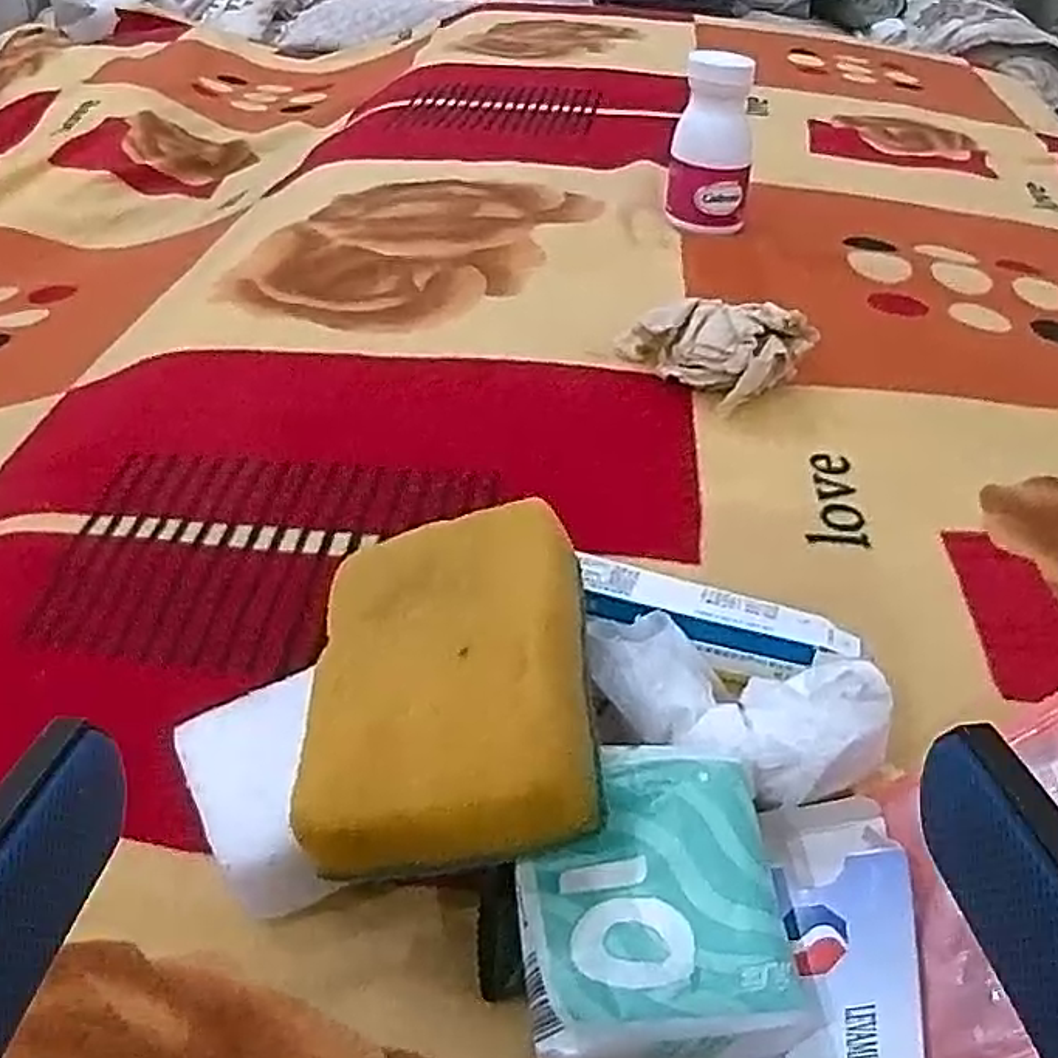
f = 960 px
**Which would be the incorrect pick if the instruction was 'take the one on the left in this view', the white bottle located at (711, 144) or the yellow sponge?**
the white bottle

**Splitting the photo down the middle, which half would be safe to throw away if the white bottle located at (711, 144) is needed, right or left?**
left

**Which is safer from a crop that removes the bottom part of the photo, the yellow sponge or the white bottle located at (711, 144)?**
the white bottle

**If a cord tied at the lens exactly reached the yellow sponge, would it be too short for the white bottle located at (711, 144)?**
yes

